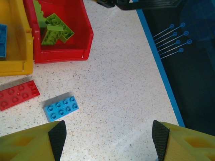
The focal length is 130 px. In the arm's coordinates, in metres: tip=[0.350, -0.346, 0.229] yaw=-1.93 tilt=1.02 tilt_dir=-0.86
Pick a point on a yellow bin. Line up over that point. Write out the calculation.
Yellow bin: pixel (13, 67)
Spot straight below the gripper: (41, 129)
Error right in the image ≈ -0.069 m
Error up in the image ≈ 0.096 m
Image right, in the arm's axes = (cos(yaw), sin(yaw)) = (cos(-1.93), sin(-1.93)) = (-0.352, -0.936)
Image up, in the arm's axes = (-sin(yaw), cos(yaw)) = (0.936, -0.352)
Move = error right × image right + error up × image up = -0.069 × (-0.352, -0.936) + 0.096 × (0.936, -0.352) = (0.114, 0.031) m
Goal = tip + move = (0.350, -0.346) + (0.114, 0.031) = (0.464, -0.315) m
Length of the move = √(0.114² + 0.031²) = 0.118 m
Lined up before moving (within 0.02 m)? 0.118 ≥ 0.02, so no
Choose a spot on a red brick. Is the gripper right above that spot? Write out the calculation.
Red brick: pixel (16, 95)
Spot straight below the gripper: (41, 129)
Error right in the image ≈ -0.054 m
Error up in the image ≈ 0.055 m
Image right, in the arm's axes = (cos(yaw), sin(yaw)) = (cos(-1.93), sin(-1.93)) = (-0.352, -0.936)
Image up, in the arm's axes = (-sin(yaw), cos(yaw)) = (0.936, -0.352)
Move = error right × image right + error up × image up = -0.054 × (-0.352, -0.936) + 0.055 × (0.936, -0.352) = (0.070, 0.031) m
Goal = tip + move = (0.350, -0.346) + (0.070, 0.031) = (0.420, -0.315) m
Length of the move = √(0.070² + 0.031²) = 0.077 m
Lined up (within 0.02 m)? 0.077 ≥ 0.02, so no
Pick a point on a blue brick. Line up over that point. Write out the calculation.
Blue brick: pixel (61, 108)
Spot straight below the gripper: (41, 129)
Error right in the image ≈ 0.027 m
Error up in the image ≈ 0.041 m
Image right, in the arm's axes = (cos(yaw), sin(yaw)) = (cos(-1.93), sin(-1.93)) = (-0.352, -0.936)
Image up, in the arm's axes = (-sin(yaw), cos(yaw)) = (0.936, -0.352)
Move = error right × image right + error up × image up = 0.027 × (-0.352, -0.936) + 0.041 × (0.936, -0.352) = (0.029, -0.040) m
Goal = tip + move = (0.350, -0.346) + (0.029, -0.040) = (0.379, -0.386) m
Length of the move = √(0.029² + (-0.040)²) = 0.049 m
Lined up before moving (within 0.02 m)? 0.049 ≥ 0.02, so no
